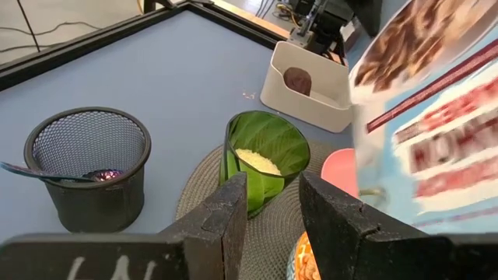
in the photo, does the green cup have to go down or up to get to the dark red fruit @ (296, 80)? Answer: up
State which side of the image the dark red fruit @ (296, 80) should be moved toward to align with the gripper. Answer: left
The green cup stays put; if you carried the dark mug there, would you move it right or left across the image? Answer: right
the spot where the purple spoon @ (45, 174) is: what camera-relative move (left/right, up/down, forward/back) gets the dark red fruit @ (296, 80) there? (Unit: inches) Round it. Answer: 9 to the left, 6 down and 12 back
